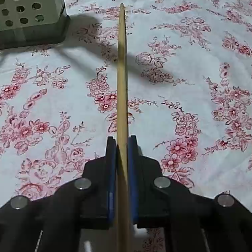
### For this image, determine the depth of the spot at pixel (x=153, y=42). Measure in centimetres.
19.9 cm

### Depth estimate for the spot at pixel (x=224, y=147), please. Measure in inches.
5.3 in

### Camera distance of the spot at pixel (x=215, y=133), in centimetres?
14.1 cm

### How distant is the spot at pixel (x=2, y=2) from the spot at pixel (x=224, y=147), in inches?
9.2 in

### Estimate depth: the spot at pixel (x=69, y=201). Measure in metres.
0.072 m

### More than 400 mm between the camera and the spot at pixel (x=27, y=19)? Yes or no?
No

